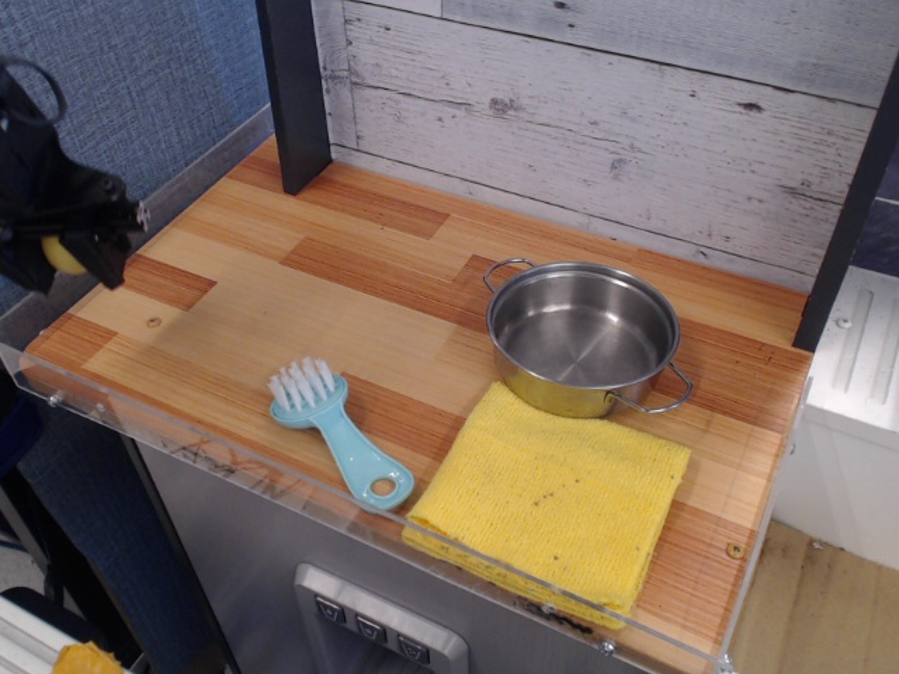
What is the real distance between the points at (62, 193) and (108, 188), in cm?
2.1
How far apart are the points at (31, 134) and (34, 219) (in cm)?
4.0
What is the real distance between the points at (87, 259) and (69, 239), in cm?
1.6
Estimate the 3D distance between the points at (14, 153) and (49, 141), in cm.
2.8
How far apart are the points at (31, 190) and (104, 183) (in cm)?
3.0
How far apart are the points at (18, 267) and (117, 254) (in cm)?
4.3
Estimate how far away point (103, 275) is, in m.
0.401
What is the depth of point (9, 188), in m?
0.344
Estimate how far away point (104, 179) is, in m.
0.362
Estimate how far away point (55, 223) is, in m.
0.378
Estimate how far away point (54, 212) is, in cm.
36.0
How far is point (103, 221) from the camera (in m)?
0.375
